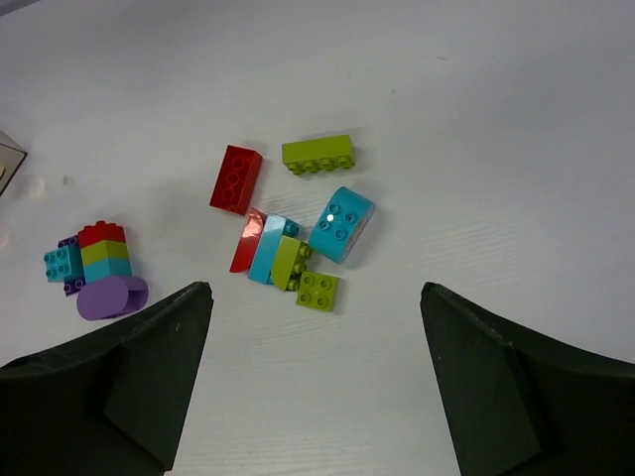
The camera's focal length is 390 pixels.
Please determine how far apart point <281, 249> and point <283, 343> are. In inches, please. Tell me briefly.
Around 3.6 in.
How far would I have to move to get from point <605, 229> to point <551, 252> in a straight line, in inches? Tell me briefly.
Looks like 1.8 in.
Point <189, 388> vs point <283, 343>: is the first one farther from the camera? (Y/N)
N.
